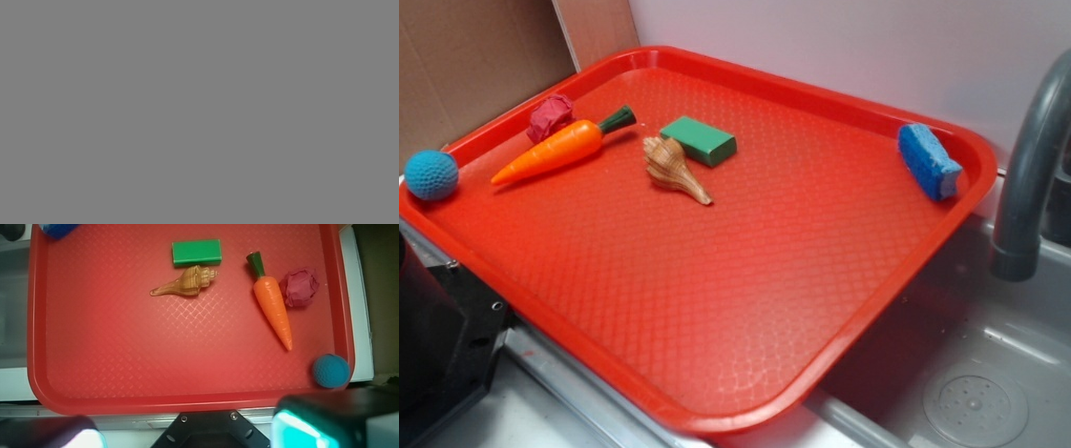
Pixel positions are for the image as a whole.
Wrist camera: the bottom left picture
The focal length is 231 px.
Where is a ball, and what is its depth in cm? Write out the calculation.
Location: (329, 371)
Edge pixels: (313, 371), (350, 371)
Span in pixels = 350 - 313 = 37 px
Physical span: about 4.7 cm
Distance = focal length * physical span / span in pixels = 231 * 4.7 / 37 = 29.3 cm
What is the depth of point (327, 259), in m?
0.324
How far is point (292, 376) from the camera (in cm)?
31.3
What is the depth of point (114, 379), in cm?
31.1
